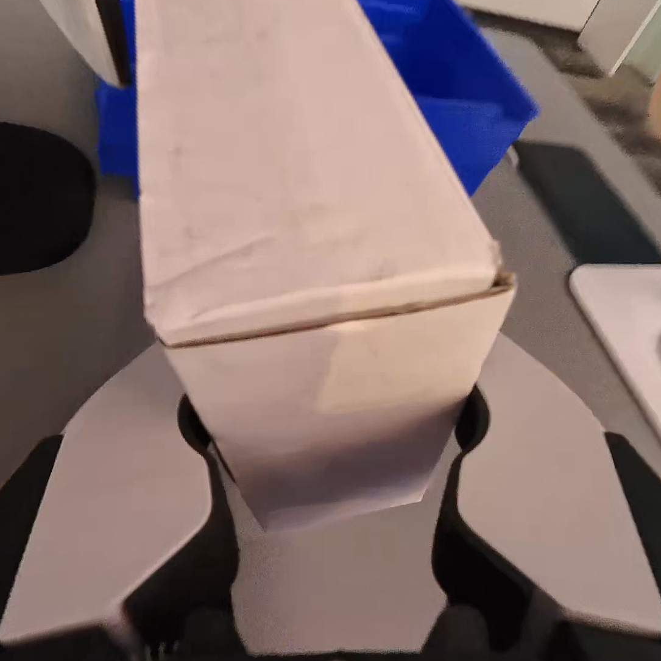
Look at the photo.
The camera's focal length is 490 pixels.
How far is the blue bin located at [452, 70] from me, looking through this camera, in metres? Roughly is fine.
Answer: 0.44
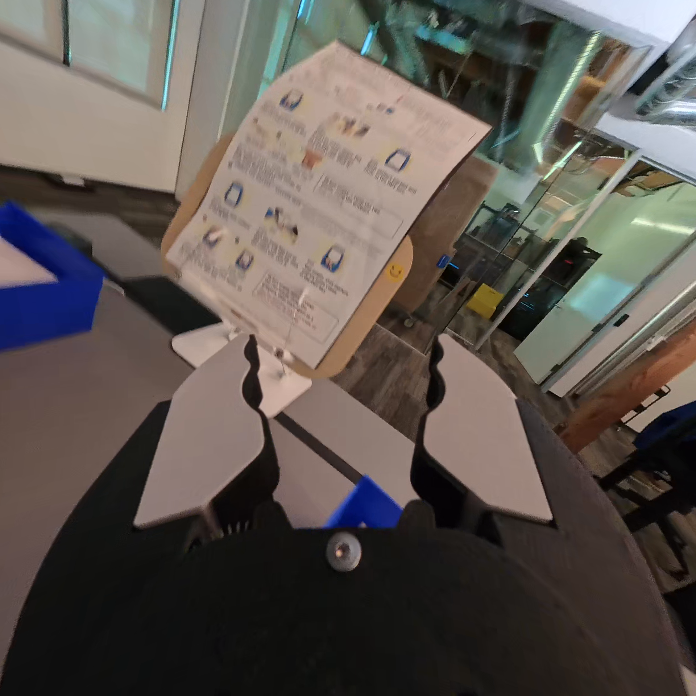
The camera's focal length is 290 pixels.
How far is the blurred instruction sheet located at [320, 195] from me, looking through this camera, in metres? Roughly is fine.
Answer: 0.39
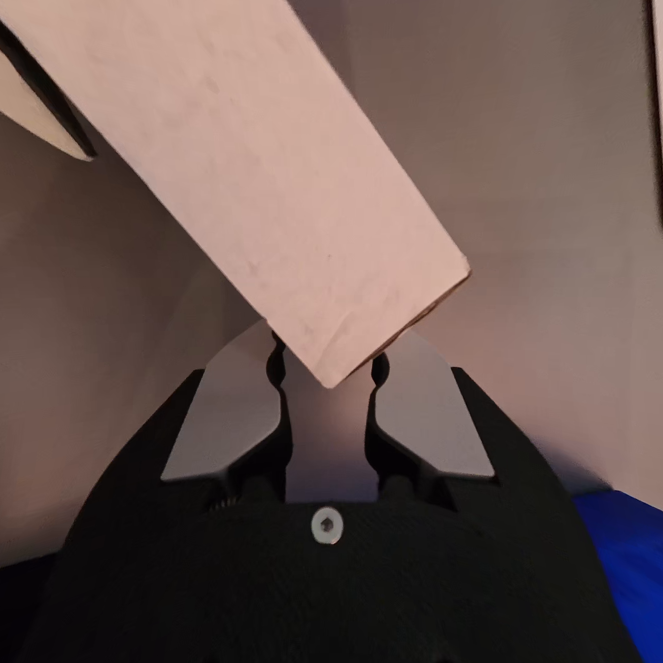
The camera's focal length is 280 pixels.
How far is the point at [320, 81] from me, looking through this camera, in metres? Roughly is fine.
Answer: 0.06
